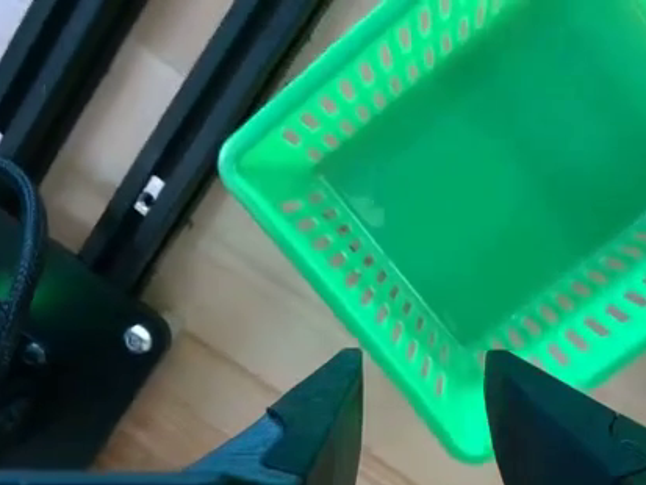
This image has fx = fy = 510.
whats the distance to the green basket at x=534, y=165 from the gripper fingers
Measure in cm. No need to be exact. 11 cm.
